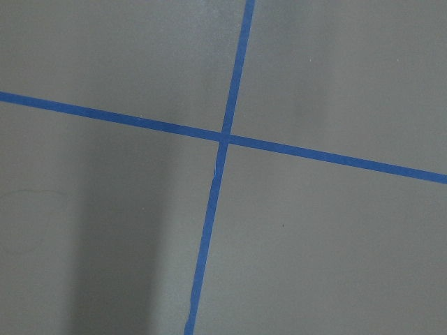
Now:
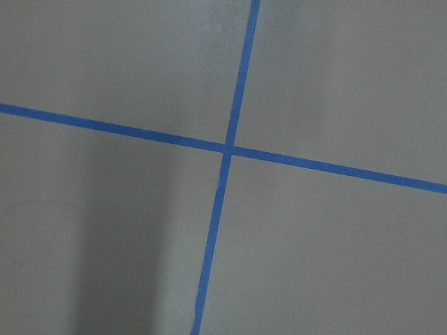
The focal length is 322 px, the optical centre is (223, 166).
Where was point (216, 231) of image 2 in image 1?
[212, 221]
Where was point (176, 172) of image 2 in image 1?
[171, 161]
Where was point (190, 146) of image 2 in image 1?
[185, 134]
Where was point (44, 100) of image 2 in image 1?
[36, 86]
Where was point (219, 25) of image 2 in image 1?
[216, 10]
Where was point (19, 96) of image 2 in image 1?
[10, 83]
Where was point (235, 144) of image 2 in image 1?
[231, 133]
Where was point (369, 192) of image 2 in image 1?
[368, 182]
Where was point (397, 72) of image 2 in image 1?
[398, 59]
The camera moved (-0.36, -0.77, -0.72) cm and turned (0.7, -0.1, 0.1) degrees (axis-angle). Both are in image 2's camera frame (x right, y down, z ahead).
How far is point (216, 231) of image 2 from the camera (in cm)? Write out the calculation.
Same point in image 1: (212, 221)
Lens distortion: small
Without the rotation = (212, 221) rotated by (-0.7, 0.1, -0.1) degrees = (213, 225)
Parallax in y = 225 - 231 = -6 px, too small to triangulate
Depth: about 36.2 cm
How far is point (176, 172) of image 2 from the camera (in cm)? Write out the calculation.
Same point in image 1: (171, 161)
Lens distortion: small
Without the rotation = (171, 161) rotated by (-0.7, 0.1, -0.1) degrees = (172, 165)
Parallax in y = 165 - 172 = -7 px, too small to triangulate
Depth: about 36.0 cm
